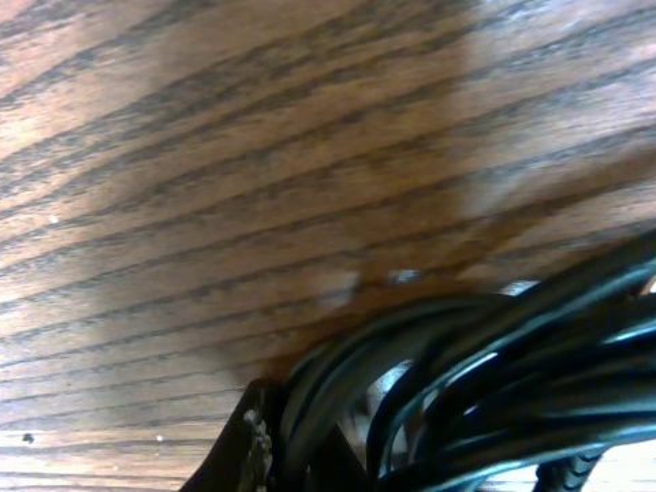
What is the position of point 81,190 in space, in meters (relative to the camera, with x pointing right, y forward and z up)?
(-0.045, 0.077, 0.010)

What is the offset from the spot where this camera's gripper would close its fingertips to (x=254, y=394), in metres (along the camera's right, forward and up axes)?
(-0.005, -0.012, 0.006)

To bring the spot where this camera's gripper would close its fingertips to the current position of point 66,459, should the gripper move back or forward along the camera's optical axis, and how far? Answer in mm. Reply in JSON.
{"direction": "forward", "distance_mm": 18}

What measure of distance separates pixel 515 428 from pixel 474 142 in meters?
0.05

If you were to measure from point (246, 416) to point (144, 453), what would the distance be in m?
0.05

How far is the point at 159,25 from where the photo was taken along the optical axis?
0.06 m

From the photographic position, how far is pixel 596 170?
0.230 feet

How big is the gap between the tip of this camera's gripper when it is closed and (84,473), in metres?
0.07

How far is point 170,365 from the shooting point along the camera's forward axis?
0.09 metres

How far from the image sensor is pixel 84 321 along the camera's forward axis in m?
0.09

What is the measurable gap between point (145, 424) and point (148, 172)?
0.211 ft

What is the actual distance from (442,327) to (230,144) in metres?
0.05

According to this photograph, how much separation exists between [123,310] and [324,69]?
62 millimetres

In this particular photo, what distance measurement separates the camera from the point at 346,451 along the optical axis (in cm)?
6.4

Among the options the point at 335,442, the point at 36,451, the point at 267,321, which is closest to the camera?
the point at 335,442

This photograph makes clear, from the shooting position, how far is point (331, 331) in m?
0.09

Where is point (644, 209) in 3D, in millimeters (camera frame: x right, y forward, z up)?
(49, 72, 6)

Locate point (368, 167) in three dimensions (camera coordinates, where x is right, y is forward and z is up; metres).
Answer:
(0.006, 0.072, 0.013)

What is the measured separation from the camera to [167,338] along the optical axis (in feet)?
0.30

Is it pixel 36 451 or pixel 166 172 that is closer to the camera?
pixel 166 172

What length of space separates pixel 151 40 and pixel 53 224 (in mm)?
40

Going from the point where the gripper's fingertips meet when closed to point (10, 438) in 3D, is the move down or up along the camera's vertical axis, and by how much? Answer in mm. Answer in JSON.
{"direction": "down", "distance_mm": 17}

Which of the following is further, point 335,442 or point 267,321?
point 267,321

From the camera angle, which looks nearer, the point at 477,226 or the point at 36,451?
the point at 477,226

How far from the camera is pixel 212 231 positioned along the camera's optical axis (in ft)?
0.26

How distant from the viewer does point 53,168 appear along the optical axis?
75mm

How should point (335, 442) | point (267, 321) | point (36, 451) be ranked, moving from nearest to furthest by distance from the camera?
point (335, 442), point (267, 321), point (36, 451)
